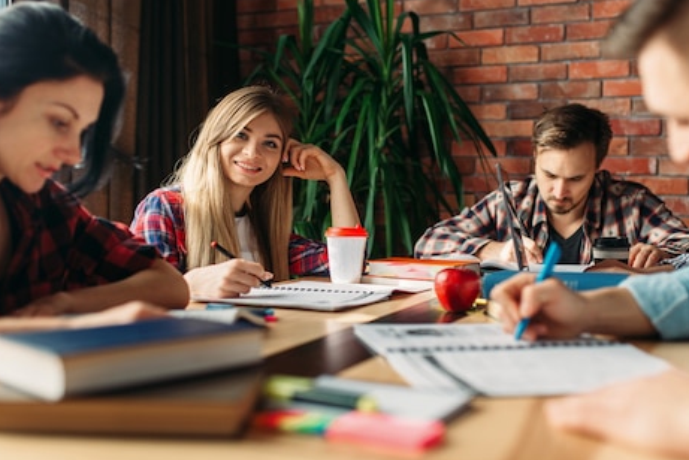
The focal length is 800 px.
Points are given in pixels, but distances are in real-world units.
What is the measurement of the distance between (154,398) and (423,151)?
2973mm

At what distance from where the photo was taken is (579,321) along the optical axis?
3.28 ft

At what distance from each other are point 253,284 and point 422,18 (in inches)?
97.0

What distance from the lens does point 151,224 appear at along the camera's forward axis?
2.01 m

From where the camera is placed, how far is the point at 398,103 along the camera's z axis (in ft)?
11.0

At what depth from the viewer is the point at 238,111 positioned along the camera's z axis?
218 cm

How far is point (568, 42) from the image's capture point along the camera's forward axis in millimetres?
3390

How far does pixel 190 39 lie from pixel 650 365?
3132 mm

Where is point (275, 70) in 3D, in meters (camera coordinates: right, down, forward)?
(-0.30, -0.69, 3.52)

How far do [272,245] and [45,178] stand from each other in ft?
3.50

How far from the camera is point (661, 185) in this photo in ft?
10.7

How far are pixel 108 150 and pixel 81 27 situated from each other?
0.26 meters

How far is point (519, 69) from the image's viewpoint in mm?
3470

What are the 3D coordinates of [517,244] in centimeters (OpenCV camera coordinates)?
(35, 3, 161)

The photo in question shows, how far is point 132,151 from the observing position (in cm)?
322

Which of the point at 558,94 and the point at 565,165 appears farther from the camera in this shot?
the point at 558,94

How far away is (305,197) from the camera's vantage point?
332 cm

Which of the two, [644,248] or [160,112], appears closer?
[644,248]

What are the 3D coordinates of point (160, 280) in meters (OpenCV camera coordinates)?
(-0.30, 0.08, 1.34)

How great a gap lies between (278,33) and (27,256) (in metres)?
2.83

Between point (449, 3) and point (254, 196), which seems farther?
point (449, 3)

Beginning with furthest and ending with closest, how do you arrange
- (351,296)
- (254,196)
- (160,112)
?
1. (160,112)
2. (254,196)
3. (351,296)

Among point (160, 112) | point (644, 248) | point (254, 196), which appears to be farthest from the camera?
point (160, 112)
